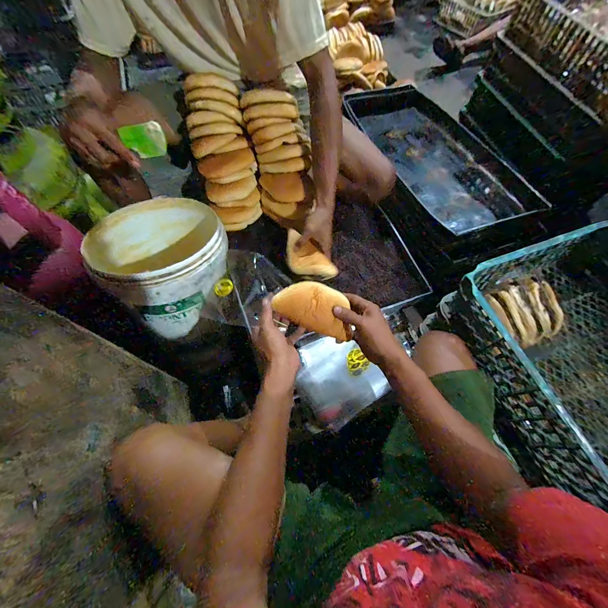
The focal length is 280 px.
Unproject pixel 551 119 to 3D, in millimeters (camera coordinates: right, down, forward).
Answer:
(868, -649, 987)

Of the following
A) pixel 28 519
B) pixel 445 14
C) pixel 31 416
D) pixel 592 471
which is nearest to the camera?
pixel 28 519

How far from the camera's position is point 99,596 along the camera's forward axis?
1.014 ft

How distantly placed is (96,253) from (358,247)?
0.642m

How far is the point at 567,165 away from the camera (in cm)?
102.1

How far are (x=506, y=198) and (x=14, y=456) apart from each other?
1288 mm

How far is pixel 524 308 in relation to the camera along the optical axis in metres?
0.616

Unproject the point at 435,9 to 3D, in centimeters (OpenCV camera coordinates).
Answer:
(90.6, -203.4, 194.2)

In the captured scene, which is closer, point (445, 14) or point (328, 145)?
point (328, 145)

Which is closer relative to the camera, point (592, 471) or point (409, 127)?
point (592, 471)

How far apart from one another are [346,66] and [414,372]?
1556mm

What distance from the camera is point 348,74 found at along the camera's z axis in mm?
1360

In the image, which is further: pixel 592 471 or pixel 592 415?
pixel 592 415

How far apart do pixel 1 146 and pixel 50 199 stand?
0.407ft

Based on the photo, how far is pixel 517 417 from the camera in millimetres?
573

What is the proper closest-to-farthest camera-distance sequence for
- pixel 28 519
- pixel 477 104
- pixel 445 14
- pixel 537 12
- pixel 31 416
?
pixel 28 519 < pixel 31 416 < pixel 537 12 < pixel 477 104 < pixel 445 14

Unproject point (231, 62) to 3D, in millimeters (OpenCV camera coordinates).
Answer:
(-175, -583, 678)

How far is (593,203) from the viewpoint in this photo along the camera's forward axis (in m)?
1.040

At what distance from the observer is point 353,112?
1.135 meters

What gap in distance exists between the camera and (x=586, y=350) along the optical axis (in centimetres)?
64.3

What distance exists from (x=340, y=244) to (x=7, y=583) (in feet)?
2.406

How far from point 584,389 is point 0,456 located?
3.165 ft

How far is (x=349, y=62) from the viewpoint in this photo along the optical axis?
53.20 inches
